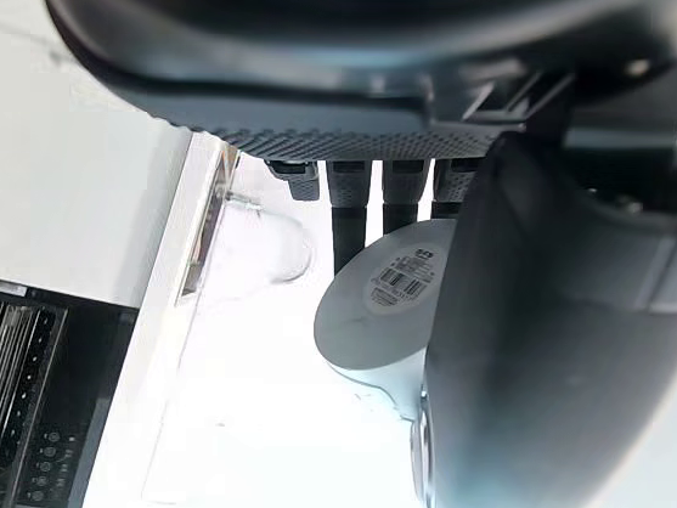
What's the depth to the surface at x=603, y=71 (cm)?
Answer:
About 4.5 centimetres from the camera.
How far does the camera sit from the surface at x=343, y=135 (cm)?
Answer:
7.1 centimetres from the camera.
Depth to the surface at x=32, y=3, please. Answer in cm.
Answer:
Roughly 64.8 centimetres from the viewpoint.
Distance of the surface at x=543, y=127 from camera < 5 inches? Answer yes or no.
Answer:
yes
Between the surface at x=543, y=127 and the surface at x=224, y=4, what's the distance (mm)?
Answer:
Approximately 45 millimetres.
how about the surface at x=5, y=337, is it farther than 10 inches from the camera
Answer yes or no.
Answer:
yes
